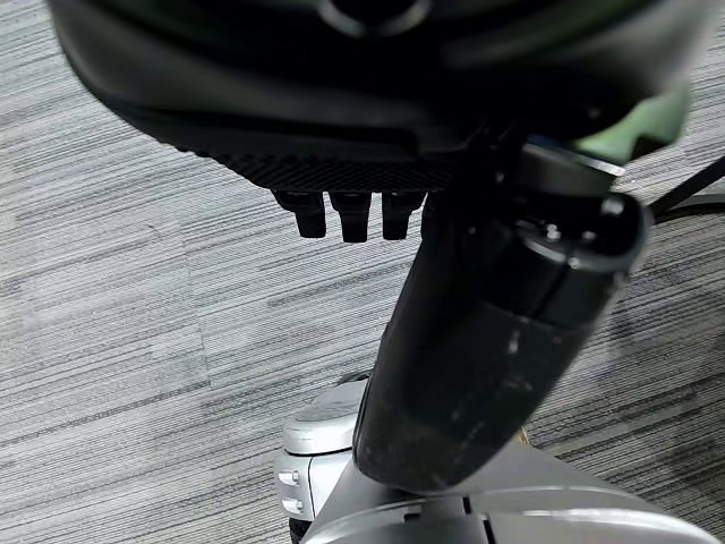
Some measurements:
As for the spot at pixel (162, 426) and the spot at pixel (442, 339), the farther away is the spot at pixel (162, 426).
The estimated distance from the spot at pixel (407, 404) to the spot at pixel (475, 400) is 1.5 cm.
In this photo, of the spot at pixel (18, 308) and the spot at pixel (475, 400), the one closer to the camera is the spot at pixel (475, 400).
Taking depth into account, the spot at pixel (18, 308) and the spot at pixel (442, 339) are 90.4 cm apart.
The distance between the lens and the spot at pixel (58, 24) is 4.2 cm.
